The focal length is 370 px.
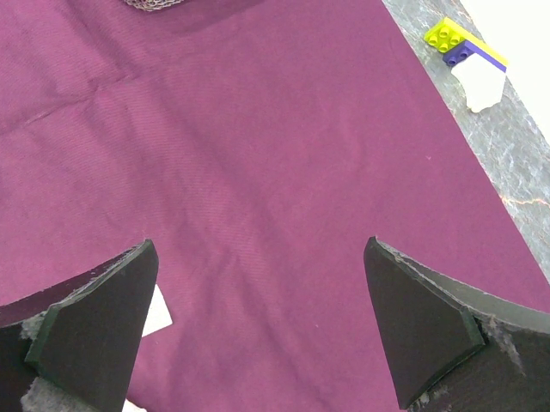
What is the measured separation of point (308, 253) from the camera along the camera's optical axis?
333 mm

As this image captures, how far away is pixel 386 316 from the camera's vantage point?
0.125 m

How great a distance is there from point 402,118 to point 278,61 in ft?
0.482

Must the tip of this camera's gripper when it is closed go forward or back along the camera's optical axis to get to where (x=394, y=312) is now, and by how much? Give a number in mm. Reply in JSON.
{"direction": "back", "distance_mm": 33}

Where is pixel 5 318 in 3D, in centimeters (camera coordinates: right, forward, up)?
(-5.4, 7.2, -2.2)

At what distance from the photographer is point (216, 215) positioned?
0.308m

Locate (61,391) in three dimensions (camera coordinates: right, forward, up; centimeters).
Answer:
(-4.6, 7.7, -4.0)

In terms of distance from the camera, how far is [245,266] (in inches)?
12.21

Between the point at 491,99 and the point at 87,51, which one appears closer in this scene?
the point at 87,51

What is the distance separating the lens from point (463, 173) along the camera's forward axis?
16.46 inches

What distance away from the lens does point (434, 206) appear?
395 millimetres

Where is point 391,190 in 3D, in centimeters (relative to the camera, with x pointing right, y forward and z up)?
(11.7, 37.8, 1.5)

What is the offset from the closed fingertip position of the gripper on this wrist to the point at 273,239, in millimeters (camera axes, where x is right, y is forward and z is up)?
(5, 174, -12)

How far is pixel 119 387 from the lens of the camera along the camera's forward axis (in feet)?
0.357

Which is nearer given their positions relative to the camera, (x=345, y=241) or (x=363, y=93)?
(x=345, y=241)

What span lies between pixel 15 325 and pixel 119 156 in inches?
9.47

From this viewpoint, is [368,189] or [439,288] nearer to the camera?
[439,288]

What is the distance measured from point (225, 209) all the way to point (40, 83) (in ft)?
0.559

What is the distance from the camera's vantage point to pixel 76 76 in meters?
0.284

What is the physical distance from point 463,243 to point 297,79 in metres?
0.246

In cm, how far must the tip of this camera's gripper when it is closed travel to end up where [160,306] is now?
16.5

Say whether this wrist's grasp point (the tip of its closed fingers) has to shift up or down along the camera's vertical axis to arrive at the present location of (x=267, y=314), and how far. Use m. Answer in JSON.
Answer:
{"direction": "down", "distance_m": 0.074}

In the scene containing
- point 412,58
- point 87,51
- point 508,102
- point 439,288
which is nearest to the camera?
point 439,288

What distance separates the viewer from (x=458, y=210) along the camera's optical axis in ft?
1.334

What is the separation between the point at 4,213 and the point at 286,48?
0.907ft

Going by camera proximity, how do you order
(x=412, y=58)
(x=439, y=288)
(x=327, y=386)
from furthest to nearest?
(x=412, y=58), (x=327, y=386), (x=439, y=288)

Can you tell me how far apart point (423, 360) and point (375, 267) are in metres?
0.045
